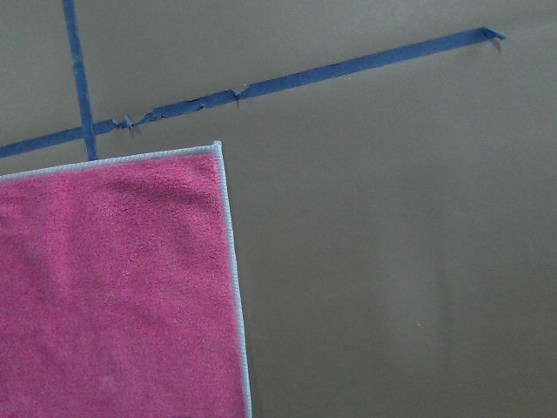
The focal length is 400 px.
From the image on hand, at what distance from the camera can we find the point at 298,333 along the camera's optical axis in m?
0.298

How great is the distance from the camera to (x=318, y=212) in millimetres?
298

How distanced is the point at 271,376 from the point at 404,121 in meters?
0.211

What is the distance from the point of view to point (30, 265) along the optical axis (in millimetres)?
338

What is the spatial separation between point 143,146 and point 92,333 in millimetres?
157

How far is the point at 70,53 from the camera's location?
339mm

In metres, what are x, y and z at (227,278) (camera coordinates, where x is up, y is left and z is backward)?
(-0.054, 0.040, -0.307)

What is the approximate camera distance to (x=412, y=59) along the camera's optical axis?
0.287 metres

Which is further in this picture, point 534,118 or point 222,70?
point 222,70

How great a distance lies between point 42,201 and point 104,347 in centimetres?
13.2

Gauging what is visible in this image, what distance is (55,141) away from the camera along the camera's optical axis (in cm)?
33.9

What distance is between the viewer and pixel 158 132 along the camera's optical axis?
32.2 cm

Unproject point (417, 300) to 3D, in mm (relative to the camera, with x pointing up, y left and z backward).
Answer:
(-65, -97, -284)

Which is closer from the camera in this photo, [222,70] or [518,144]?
[518,144]

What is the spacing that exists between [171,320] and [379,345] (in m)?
0.158

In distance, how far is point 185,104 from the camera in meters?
0.318

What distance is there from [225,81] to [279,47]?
0.159 ft

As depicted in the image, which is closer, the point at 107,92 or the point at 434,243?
the point at 434,243

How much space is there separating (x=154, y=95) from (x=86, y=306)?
18.0cm

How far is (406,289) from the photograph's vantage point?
0.936ft

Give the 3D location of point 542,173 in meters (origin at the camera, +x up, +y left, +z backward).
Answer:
(0.023, -0.177, -0.271)
